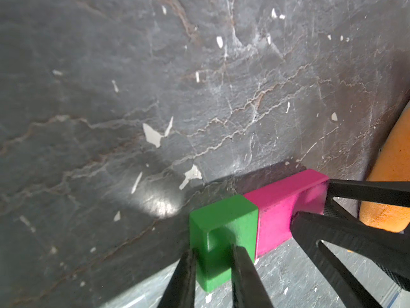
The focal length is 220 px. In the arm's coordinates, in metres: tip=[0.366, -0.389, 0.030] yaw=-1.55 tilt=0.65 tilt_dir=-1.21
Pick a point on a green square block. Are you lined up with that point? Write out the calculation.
Green square block: at (223, 223)
Going straight down, the gripper lands at: (214, 263)
Gap right in the image ≈ -0.001 m
Gap up in the image ≈ 0.023 m
Image right, in the arm's axes = (cos(yaw), sin(yaw)) = (cos(-1.55), sin(-1.55)) = (0.021, -1.000)
Image up, in the arm's axes = (-sin(yaw), cos(yaw)) = (1.000, 0.021)
Move = gap right · image right + gap up · image up = -0.001 · (0.021, -1.000) + 0.023 · (1.000, 0.021) = (0.023, 0.001) m
Target = tip + move = (0.366, -0.389) + (0.023, 0.001) = (0.389, -0.388) m
Distance to move = √(0.023² + 0.001²) = 0.023 m
Lined up (within 0.02 m)? 0.023 ≥ 0.02, so no
